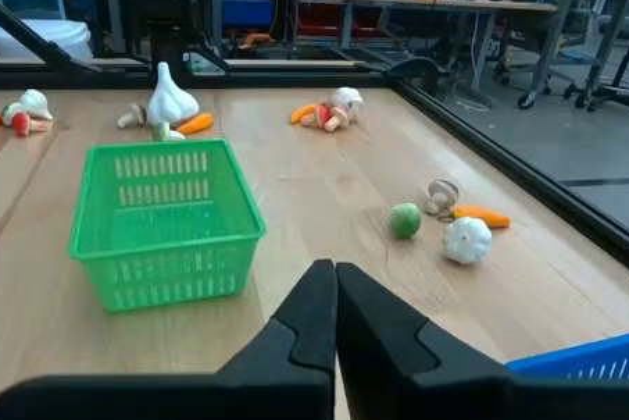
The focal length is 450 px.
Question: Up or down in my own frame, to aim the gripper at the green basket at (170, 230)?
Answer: down

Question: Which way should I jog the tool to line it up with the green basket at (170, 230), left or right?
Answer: left

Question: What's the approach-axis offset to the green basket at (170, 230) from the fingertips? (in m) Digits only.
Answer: 0.238

